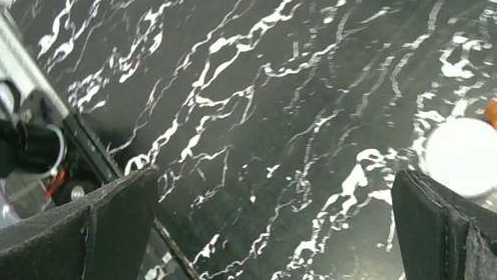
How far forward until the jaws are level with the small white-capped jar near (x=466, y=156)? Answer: About 4.2 in along the axis.
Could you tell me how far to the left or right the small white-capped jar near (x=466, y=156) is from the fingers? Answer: Close to 5.3 in right.
